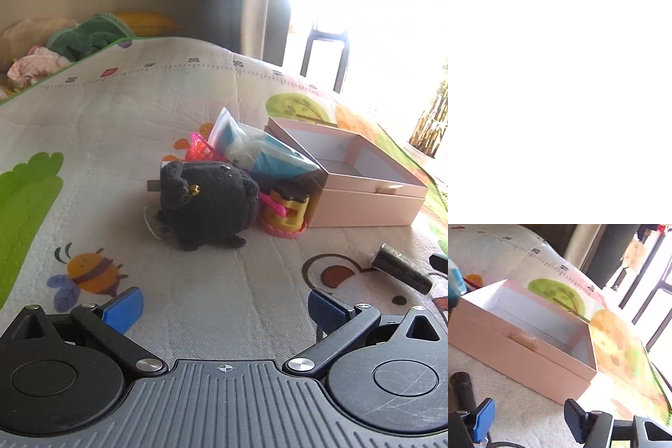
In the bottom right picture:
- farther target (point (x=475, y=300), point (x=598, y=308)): point (x=598, y=308)
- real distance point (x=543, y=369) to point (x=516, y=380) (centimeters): 4.1
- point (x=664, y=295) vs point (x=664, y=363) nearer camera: point (x=664, y=363)
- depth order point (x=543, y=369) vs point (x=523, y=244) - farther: point (x=523, y=244)
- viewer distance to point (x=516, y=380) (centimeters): 25.8
